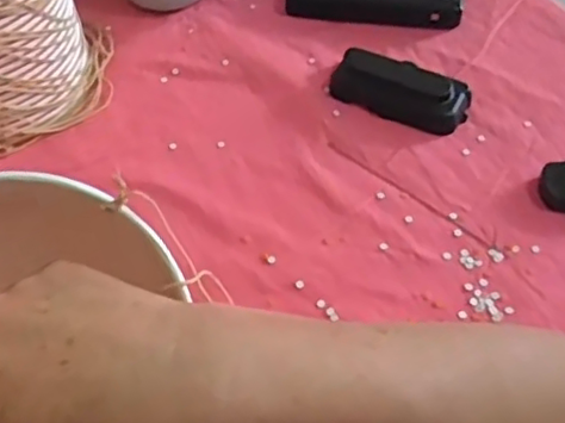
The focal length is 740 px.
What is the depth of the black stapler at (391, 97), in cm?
58.9
